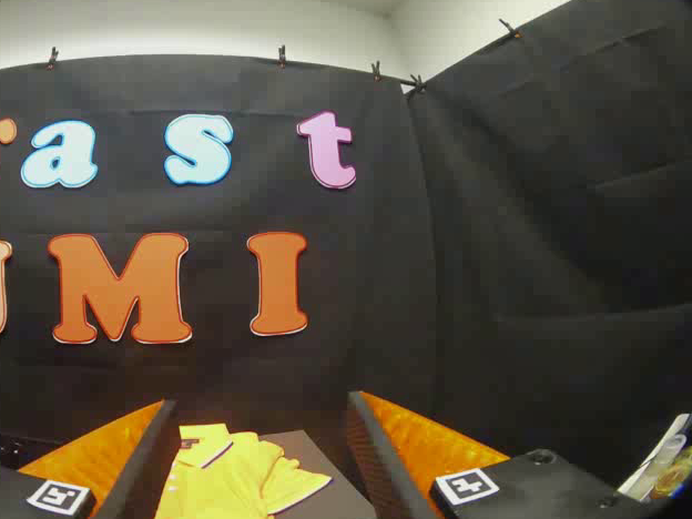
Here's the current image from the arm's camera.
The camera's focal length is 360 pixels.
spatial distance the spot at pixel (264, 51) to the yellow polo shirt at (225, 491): 1578 mm
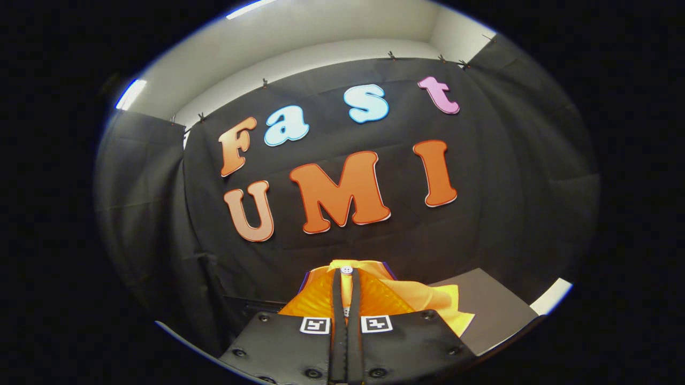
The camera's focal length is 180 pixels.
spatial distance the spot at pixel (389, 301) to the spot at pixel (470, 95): 1181 mm
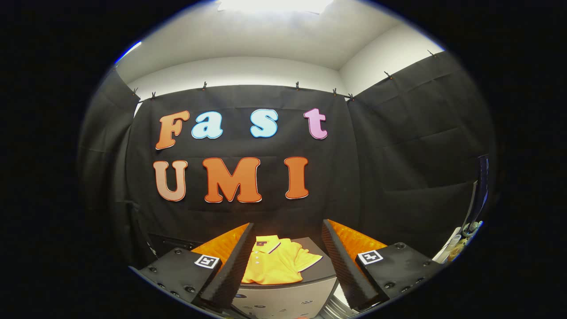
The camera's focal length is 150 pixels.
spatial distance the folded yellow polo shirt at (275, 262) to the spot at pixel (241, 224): 567 mm
